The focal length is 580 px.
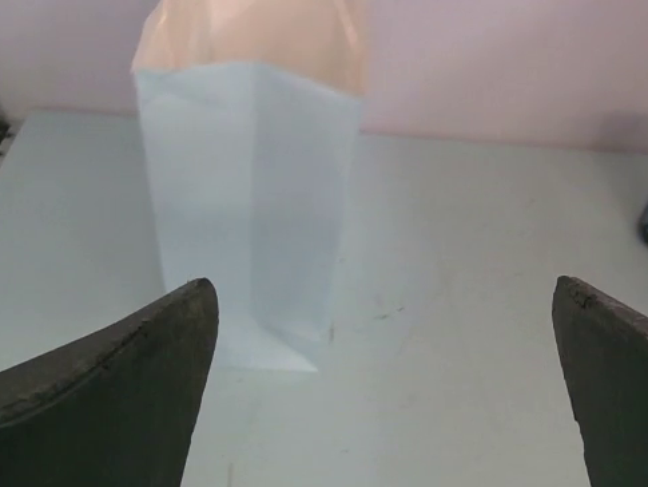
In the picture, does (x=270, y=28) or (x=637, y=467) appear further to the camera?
(x=270, y=28)

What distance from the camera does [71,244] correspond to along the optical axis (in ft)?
1.76

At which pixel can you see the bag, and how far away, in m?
[255,193], 0.328 m

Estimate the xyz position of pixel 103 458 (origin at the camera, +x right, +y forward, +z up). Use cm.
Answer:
(-3.4, 9.6, -3.4)

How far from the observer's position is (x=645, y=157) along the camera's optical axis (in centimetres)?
68.7

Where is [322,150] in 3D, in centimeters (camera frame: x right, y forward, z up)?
(0.0, 30.0, 4.9)

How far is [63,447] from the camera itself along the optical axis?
3.34 inches

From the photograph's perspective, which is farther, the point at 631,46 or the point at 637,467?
the point at 631,46

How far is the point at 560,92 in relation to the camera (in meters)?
0.63

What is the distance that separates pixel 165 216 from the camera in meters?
0.34

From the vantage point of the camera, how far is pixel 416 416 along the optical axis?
0.45m

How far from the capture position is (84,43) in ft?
1.93

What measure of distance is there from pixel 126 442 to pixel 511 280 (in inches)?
19.37

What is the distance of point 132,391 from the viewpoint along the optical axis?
10.6 cm

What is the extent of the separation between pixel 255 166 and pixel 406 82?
0.36 m

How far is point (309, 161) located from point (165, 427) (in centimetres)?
20.4

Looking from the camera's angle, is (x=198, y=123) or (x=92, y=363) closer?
(x=92, y=363)

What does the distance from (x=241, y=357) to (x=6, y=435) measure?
393mm
